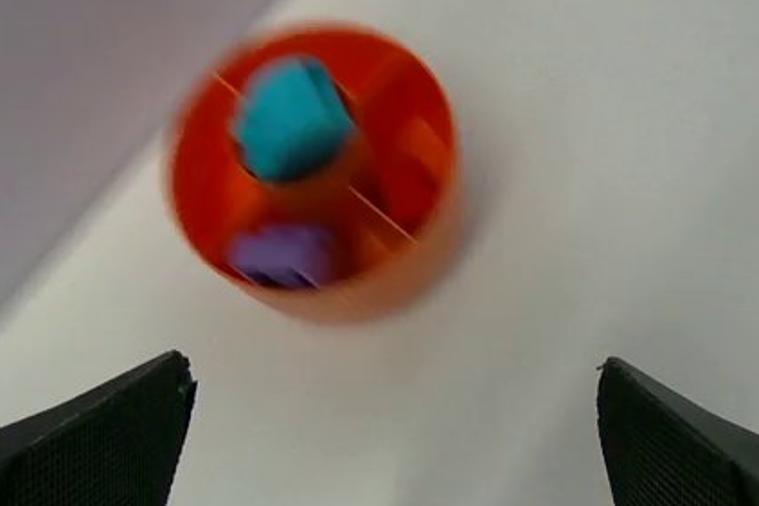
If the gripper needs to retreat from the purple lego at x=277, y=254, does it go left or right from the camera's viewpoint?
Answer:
Right.
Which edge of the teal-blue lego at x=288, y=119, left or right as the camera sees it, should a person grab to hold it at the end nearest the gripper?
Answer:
Right.
